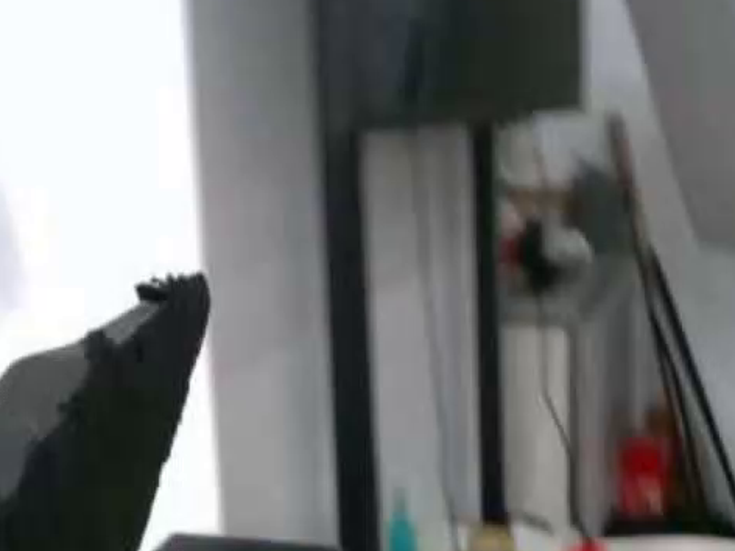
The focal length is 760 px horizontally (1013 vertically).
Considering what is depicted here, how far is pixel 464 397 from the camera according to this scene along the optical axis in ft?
4.359

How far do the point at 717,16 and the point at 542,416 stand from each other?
779 millimetres

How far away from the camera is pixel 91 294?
87.6 cm

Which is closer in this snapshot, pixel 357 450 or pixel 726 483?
pixel 357 450

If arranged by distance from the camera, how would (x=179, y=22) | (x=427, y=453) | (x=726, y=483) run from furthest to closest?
(x=726, y=483)
(x=427, y=453)
(x=179, y=22)

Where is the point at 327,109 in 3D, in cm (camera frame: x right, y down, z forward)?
(-3.7, -12.8, 80.5)

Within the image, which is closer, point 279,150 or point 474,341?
point 279,150

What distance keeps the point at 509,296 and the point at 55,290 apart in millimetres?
1202

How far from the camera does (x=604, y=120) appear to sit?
105.92 inches

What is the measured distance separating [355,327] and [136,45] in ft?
1.030

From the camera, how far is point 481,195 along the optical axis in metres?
1.323

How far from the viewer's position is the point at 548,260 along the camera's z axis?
196.0cm

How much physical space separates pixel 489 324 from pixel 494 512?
273 mm

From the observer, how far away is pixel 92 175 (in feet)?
2.798

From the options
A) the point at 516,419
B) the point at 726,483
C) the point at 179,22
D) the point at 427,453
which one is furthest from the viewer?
the point at 726,483

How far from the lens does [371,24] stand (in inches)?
32.21

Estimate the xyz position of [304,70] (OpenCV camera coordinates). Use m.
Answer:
(-0.071, -0.184, 0.942)

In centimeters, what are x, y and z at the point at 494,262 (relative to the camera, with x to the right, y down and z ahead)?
(23.2, -1.6, 135.2)

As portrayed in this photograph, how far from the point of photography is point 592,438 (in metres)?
1.964

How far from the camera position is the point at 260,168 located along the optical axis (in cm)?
88.1

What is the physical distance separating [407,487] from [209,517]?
36.5 centimetres

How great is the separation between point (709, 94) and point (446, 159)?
664 millimetres
